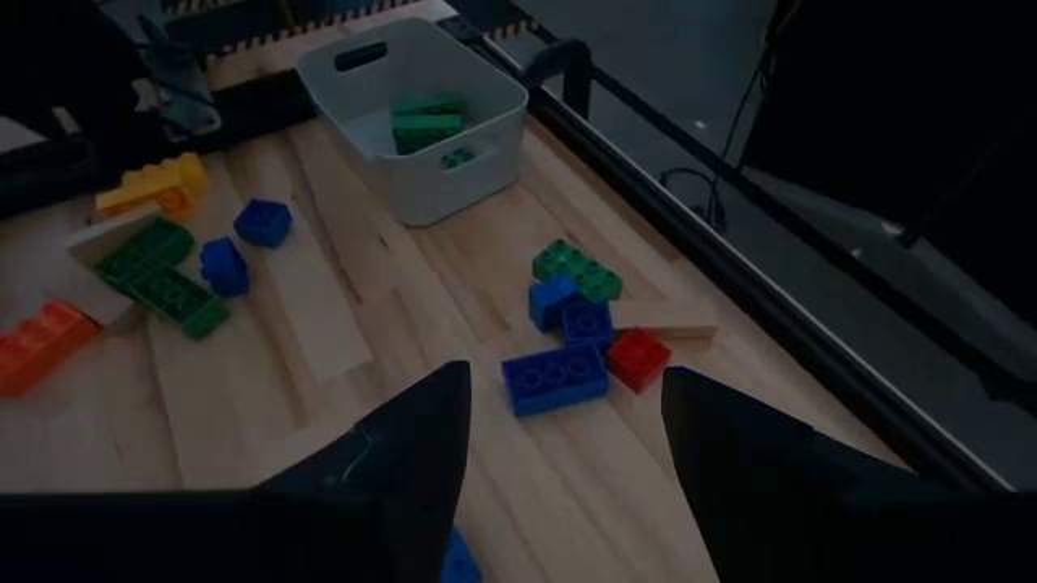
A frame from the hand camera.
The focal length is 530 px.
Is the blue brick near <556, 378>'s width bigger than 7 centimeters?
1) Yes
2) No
2
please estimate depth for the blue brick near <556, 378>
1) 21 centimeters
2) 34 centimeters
2
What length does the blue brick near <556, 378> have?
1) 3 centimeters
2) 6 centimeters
2
